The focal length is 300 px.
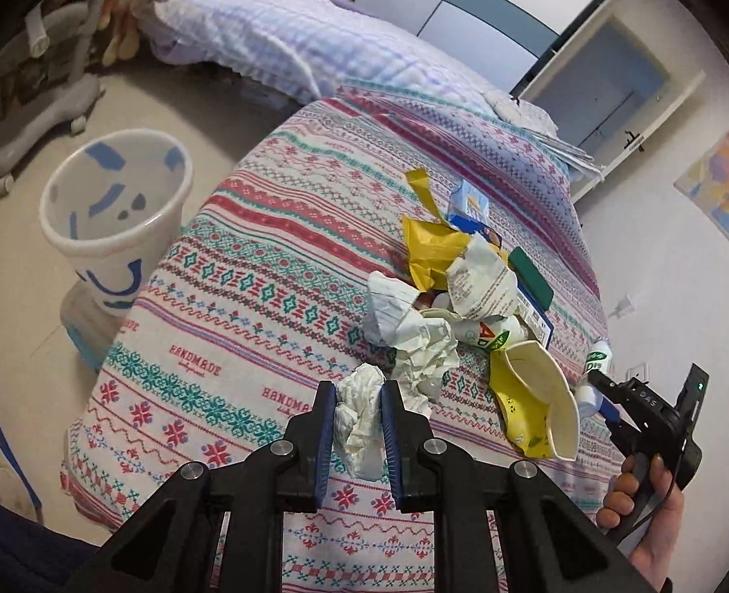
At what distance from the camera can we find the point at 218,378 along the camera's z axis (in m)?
0.156

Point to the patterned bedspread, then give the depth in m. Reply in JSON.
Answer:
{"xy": [232, 296], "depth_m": 0.188}

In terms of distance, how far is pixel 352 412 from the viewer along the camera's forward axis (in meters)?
0.121

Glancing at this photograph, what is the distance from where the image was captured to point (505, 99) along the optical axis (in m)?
0.517

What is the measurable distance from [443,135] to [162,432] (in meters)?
0.512

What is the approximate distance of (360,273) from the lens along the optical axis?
0.823 feet

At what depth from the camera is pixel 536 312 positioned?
31.2 centimetres

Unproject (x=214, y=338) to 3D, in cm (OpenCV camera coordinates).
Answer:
(-9.3, 2.5, 16.7)

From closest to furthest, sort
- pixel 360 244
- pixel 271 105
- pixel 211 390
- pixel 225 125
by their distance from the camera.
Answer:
pixel 211 390
pixel 360 244
pixel 225 125
pixel 271 105

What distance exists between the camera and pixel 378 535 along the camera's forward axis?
0.150 m

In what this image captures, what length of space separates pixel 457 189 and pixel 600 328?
0.481m

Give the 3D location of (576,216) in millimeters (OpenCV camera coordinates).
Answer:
(417, -163, 463)

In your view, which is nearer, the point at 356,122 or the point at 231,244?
the point at 231,244

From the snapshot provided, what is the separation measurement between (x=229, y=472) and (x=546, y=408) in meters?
0.271

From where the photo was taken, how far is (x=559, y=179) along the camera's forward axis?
1.368ft

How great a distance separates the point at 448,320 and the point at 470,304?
23 mm

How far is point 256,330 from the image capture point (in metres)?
0.184

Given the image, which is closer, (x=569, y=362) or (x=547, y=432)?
(x=547, y=432)
